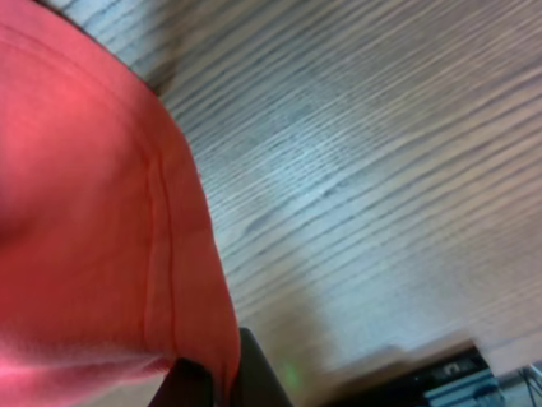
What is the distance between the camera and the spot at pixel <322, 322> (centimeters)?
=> 28.7 cm
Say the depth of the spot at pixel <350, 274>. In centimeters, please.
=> 26.4 cm
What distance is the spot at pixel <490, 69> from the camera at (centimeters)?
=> 19.8 cm
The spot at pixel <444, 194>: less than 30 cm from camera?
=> yes
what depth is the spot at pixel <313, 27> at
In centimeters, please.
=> 17.1 cm
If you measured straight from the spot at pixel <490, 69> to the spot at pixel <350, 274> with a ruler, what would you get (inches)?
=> 5.3 in
